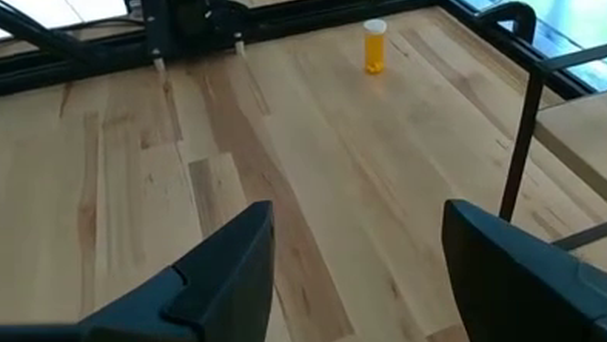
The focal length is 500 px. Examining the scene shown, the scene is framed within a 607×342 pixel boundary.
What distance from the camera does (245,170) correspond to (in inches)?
18.95

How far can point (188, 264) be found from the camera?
3.02 inches

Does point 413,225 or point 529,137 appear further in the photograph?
point 413,225

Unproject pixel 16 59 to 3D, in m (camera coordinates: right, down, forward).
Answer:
(-0.367, -0.143, 0.638)

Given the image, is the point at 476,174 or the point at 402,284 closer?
the point at 402,284

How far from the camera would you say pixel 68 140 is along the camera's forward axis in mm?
536

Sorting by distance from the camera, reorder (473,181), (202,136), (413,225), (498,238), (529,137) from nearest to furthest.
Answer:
1. (498,238)
2. (529,137)
3. (413,225)
4. (473,181)
5. (202,136)

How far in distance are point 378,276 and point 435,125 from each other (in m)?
0.198

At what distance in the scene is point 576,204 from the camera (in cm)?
41.4

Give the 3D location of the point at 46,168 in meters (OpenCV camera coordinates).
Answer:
(-0.254, -0.003, 0.503)

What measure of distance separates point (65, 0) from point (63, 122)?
45.7cm

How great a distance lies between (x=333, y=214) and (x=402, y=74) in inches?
9.30

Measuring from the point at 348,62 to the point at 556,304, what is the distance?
1.874 feet

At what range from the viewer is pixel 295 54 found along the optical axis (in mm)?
642

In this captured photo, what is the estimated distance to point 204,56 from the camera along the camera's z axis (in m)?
0.654

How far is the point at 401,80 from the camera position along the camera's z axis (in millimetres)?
577

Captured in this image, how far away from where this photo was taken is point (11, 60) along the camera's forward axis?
2.099 ft

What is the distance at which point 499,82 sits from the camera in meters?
0.558

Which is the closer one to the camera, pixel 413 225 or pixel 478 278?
pixel 478 278

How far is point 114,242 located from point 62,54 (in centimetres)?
31.9

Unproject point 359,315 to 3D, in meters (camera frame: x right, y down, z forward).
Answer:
(0.040, 0.100, 0.356)

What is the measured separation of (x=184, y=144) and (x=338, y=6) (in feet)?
1.075

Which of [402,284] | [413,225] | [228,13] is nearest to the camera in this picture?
[402,284]
